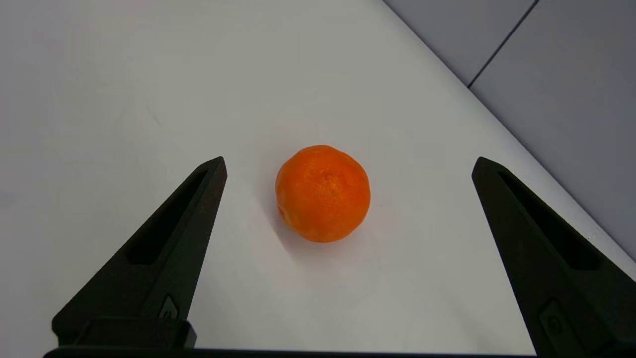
**Question:** Jaw opening for the orange?
**Answer:** About 0.075m.

**Question:** Range to the orange?
**Answer:** About 0.235m.

